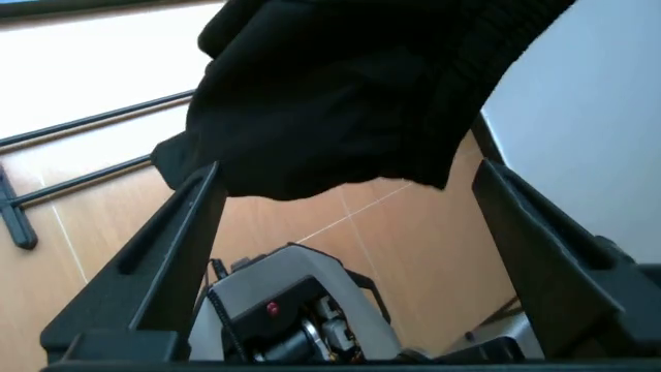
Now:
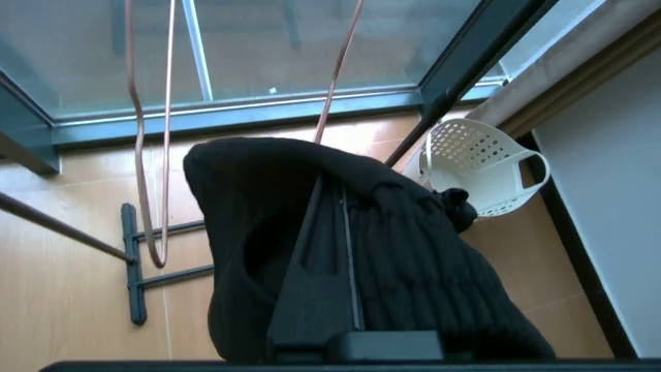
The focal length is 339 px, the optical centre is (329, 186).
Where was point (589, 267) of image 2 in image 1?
[482, 125]
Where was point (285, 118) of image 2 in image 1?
out of view
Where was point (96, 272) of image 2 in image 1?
out of view
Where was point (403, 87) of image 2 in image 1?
out of view
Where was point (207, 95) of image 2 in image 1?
out of view
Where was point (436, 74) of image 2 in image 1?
out of view
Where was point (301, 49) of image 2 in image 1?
out of view
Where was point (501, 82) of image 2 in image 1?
out of view
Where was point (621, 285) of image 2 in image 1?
[507, 136]
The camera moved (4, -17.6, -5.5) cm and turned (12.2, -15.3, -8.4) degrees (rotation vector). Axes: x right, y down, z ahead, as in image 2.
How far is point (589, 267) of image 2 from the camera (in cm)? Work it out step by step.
Match in image 1: (482, 125)
Lens distortion: small
Without the rotation = (482, 125) rotated by (-12.2, 15.3, 8.4) degrees = (610, 228)
Parallax in y = 228 - 267 = -39 px
Pixels from centre = 228 - 186 = 42 px
Depth = (focal length * move down - pixels from centre * move ahead) / parallax = (339 * (-17.6) - 42 * (-5.5)) / (-39) = (-5966.4 - (-231)) / (-39) = -5735.4 / (-39) = 147.1 cm
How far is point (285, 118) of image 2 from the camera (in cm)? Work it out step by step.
Match in image 1: out of view, so can't triangulate
Depth by eye: about 140.1 cm
